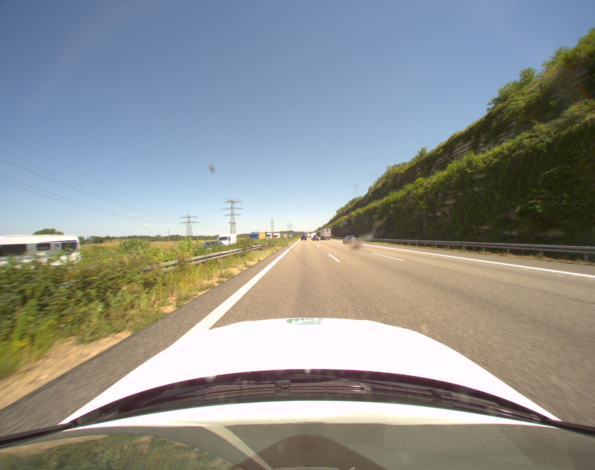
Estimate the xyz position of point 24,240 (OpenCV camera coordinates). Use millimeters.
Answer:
(-17045, 391, 13701)

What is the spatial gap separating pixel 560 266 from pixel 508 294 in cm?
756

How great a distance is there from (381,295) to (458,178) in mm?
24991

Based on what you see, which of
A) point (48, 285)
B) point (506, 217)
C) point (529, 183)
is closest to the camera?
point (48, 285)

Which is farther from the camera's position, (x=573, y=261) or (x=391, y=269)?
(x=573, y=261)

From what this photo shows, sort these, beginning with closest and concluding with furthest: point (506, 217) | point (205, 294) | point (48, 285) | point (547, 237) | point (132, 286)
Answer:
point (48, 285)
point (132, 286)
point (205, 294)
point (547, 237)
point (506, 217)

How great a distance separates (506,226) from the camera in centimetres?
1818

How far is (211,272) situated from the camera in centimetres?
890

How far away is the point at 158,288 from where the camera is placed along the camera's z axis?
5745 mm

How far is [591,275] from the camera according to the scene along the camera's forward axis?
7.41 metres

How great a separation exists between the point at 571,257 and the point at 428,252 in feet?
24.4

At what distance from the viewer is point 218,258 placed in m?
11.5

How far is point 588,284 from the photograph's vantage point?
6258 millimetres

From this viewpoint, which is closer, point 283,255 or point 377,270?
point 377,270

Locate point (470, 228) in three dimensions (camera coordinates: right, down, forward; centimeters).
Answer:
(1651, -51, 2182)

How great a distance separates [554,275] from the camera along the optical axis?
775 centimetres

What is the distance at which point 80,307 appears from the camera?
412cm

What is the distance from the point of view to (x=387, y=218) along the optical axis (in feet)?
140

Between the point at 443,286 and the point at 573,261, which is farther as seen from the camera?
the point at 573,261

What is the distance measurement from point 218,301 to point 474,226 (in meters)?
24.7

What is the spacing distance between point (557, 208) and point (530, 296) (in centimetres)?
1386

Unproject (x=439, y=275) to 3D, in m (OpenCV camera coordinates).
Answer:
(5.02, 1.50, 8.11)

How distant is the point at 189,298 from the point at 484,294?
7376 mm
